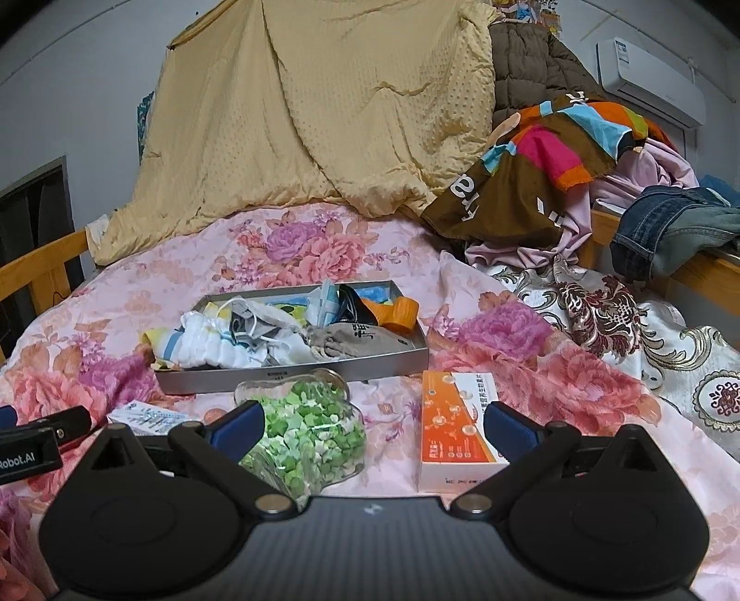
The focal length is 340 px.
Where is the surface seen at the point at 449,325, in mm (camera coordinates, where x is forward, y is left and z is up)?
(507, -112, -7)

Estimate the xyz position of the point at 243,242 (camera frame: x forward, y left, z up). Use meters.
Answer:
(0.729, 0.298, 0.178)

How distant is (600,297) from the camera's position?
39.1 cm

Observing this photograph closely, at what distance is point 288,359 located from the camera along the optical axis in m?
0.41

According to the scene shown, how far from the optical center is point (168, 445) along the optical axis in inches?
3.03

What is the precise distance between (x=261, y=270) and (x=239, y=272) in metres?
0.05

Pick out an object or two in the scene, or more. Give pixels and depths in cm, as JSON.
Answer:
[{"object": "grey-brown sock", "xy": [351, 340], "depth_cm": 43.2}, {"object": "orange cloth", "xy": [397, 312], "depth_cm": 45.7}, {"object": "tan blanket", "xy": [319, 116], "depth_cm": 89.7}]

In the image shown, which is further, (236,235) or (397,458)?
(236,235)

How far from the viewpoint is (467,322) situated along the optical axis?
50.3cm

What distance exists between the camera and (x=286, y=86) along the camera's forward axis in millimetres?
880

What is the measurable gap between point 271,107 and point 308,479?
3.472 ft

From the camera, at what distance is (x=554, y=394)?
31.6 cm

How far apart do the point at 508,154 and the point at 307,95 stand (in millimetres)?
670

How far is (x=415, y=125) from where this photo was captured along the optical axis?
0.91 meters

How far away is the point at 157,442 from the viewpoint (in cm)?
7.7

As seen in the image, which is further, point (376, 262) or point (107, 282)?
point (376, 262)

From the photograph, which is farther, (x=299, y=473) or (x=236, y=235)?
(x=236, y=235)

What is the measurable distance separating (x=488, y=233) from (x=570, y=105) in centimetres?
42.7
